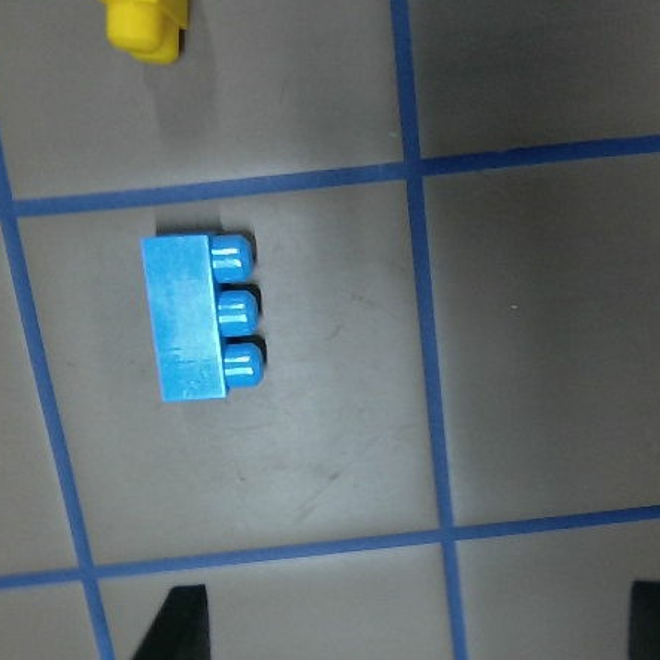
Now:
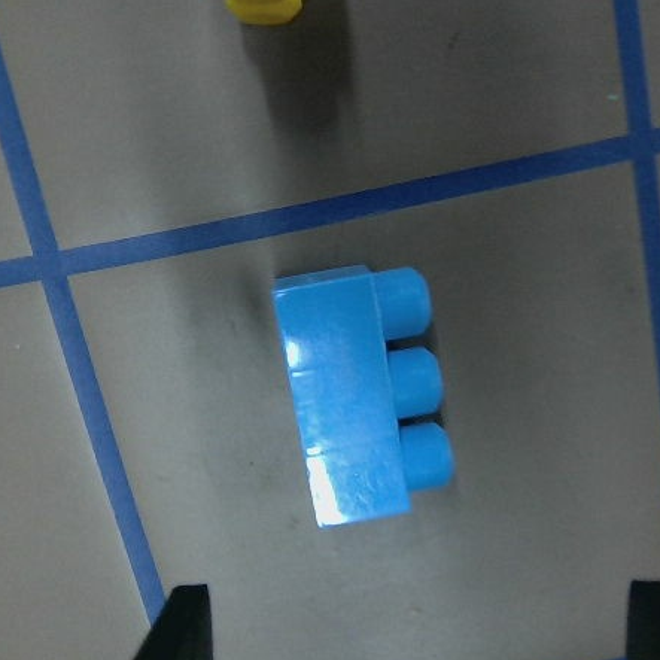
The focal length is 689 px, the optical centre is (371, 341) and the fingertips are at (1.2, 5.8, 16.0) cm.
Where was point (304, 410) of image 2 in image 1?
[158, 321]
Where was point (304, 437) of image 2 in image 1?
[156, 341]
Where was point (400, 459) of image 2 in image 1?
[220, 361]
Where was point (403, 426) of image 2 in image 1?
[229, 342]
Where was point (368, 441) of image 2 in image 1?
[199, 347]
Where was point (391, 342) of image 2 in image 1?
[222, 284]
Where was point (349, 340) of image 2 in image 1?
[189, 279]
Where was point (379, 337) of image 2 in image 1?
[209, 280]
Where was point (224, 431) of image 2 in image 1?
[115, 336]
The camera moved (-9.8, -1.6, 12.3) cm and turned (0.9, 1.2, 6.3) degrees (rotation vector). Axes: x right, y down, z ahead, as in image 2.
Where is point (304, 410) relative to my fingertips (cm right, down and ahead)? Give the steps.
In image 1: (158, 321)
Lens distortion: small
With the camera's turn undone = (158, 321) rotated by (-0.9, -1.2, -6.3) degrees = (142, 356)
Shift in x = 142 - 304 = -162 px
Pixels from centre = 142 - 371 = -229 px
Depth = (focal length * move right - pixels from centre * move ahead) / shift = (689 * (-9.8) - (-229) * 12.3) / (-162) = (-6752.2 - (-2816.7)) / (-162) = -3935.5 / (-162) = 24.3 cm
Right of the camera = (x - centre x) * depth / focal length = (304 - 371) * 24.3 / 689 = -2.4 cm
Down from the camera = (y - centre y) * depth / focal length = (410 - 341) * 24.3 / 689 = 2.4 cm
From the fingertips = (right, down, depth) - fingertips = (-2.4, 2.4, 24.3) - (1.2, 5.8, 16.0) = (-3.6, -3.4, 8.3) cm
If I closed now, would that point be between the fingertips? no
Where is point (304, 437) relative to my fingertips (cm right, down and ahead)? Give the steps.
In image 1: (156, 341)
Lens distortion: small
With the camera's turn undone = (156, 341) rotated by (-0.9, -1.2, -6.3) degrees = (142, 376)
Shift in x = 142 - 304 = -162 px
Pixels from centre = 142 - 371 = -229 px
Depth = (focal length * move right - pixels from centre * move ahead) / shift = (689 * (-9.8) - (-229) * 12.3) / (-162) = (-6752.2 - (-2816.7)) / (-162) = -3935.5 / (-162) = 24.3 cm
Right of the camera = (x - centre x) * depth / focal length = (304 - 371) * 24.3 / 689 = -2.4 cm
Down from the camera = (y - centre y) * depth / focal length = (437 - 341) * 24.3 / 689 = 3.4 cm
From the fingertips = (right, down, depth) - fingertips = (-2.4, 3.4, 24.3) - (1.2, 5.8, 16.0) = (-3.6, -2.4, 8.3) cm
If I closed now, would that point be between the fingertips? no
